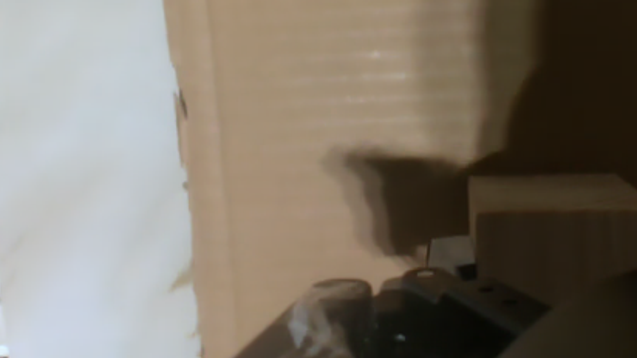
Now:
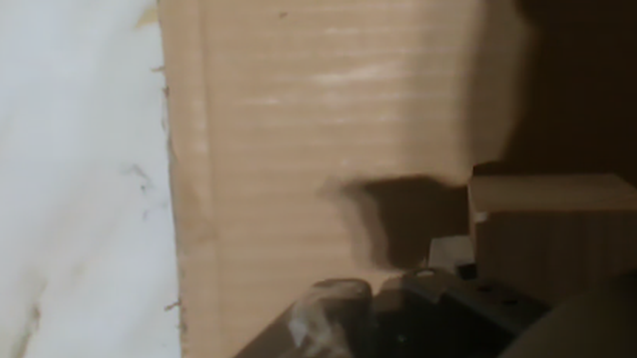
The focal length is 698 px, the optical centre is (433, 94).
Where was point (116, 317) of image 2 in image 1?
out of view
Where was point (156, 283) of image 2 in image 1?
out of view
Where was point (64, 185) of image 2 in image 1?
out of view
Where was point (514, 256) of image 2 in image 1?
moved
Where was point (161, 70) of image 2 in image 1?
[197, 335]
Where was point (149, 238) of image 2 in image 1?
out of view
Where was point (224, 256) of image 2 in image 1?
out of view
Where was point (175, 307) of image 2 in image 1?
out of view
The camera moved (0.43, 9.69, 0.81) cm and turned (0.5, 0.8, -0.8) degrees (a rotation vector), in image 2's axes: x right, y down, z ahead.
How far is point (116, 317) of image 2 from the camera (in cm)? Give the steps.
In image 1: out of view, so can't triangulate
Estimated depth ≈ 25.5 cm
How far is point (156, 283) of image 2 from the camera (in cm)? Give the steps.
In image 1: out of view, so can't triangulate
Estimated depth ≈ 25.4 cm
